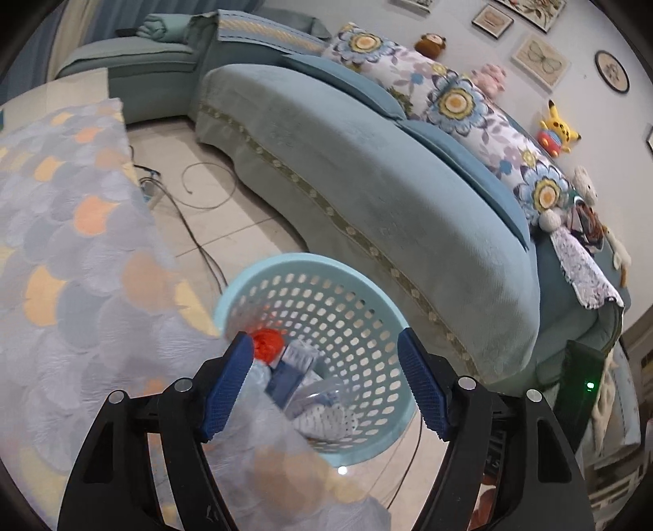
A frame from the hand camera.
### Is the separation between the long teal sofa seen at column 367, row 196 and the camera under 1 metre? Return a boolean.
true

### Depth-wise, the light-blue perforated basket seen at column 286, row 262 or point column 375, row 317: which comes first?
light-blue perforated basket seen at column 286, row 262

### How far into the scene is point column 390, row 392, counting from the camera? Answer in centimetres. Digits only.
31.2

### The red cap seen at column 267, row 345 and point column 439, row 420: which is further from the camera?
red cap seen at column 267, row 345

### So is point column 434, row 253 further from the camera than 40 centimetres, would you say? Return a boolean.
true

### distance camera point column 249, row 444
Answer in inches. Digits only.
4.7

